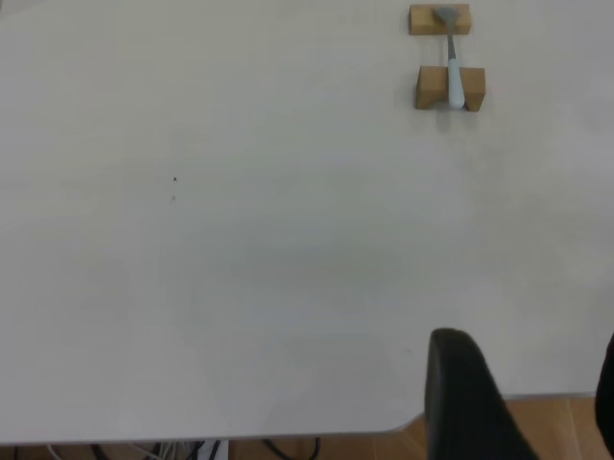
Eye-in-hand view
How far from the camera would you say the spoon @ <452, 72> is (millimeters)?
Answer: 554
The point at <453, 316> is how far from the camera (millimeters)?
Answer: 491
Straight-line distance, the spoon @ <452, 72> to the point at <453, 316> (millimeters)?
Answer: 230
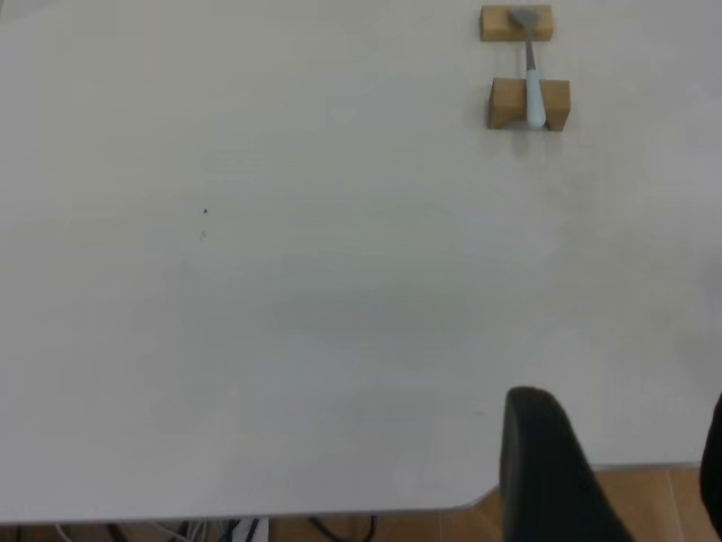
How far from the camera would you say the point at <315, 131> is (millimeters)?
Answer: 590
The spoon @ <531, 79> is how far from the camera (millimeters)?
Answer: 557
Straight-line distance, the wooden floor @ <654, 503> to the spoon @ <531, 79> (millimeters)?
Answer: 1021
